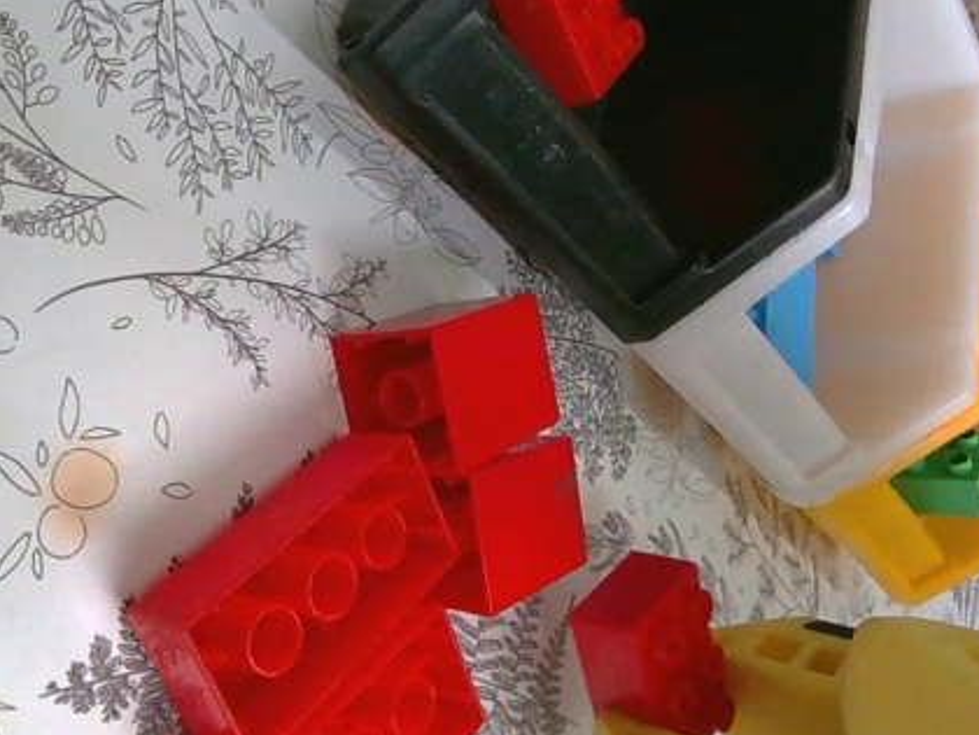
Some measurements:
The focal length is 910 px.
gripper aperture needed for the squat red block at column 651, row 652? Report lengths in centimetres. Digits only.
3.4

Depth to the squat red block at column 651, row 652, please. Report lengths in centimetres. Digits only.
21.4

